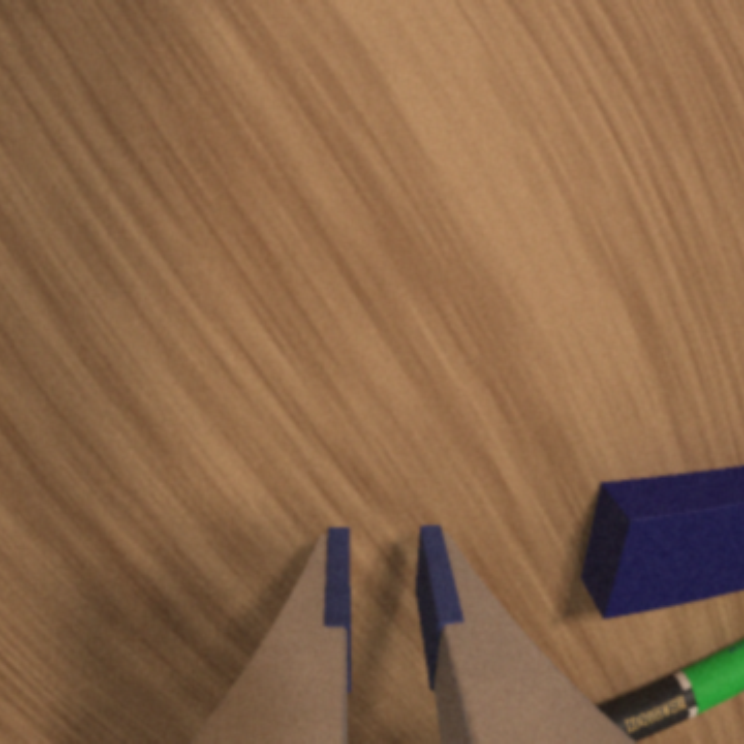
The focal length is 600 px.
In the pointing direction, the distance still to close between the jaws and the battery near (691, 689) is 0.7 centimetres.
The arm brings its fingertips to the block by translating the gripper 7.6 centimetres to the right, 0.1 centimetres up and 0.0 centimetres forward.
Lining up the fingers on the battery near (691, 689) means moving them 10.8 centimetres to the right and 7.1 centimetres down.
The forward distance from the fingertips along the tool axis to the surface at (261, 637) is 1.6 centimetres.
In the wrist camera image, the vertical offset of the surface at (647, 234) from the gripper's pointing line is 7.1 centimetres up.
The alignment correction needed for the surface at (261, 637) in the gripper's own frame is 3.2 centimetres to the left and 4.1 centimetres down.
